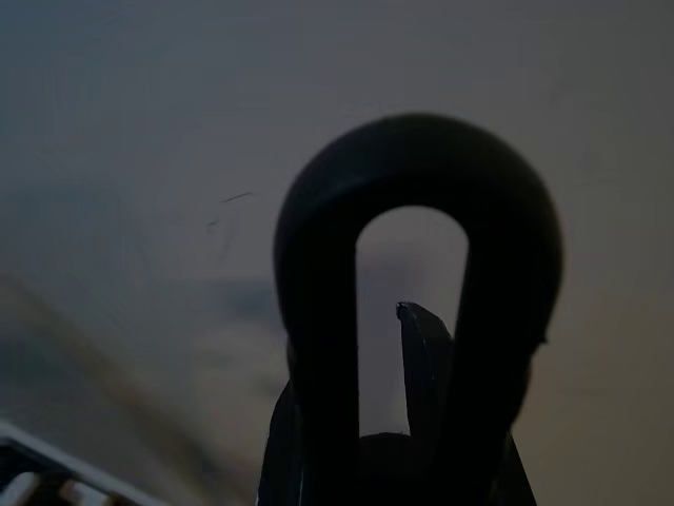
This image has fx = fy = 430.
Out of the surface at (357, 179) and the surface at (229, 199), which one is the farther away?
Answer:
surface at (229, 199)
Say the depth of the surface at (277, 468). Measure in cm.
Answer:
6.8
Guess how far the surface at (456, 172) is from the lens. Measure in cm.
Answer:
13.4
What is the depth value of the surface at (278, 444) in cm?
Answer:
7.0
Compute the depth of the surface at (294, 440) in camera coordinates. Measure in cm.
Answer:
7.0
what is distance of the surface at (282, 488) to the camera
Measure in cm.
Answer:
7.0
